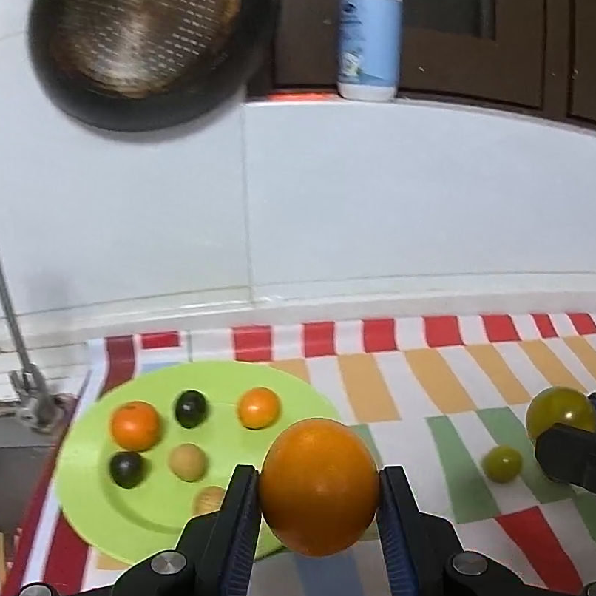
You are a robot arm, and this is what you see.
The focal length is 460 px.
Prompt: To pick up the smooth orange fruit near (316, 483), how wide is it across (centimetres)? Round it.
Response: 3 cm.

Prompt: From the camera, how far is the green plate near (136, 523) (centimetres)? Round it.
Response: 27 cm.

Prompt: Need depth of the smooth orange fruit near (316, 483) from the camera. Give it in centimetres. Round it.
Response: 11 cm.

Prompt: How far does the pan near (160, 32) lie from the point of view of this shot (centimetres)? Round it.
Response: 28 cm.

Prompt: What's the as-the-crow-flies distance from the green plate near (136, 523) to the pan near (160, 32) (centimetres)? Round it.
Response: 37 cm.

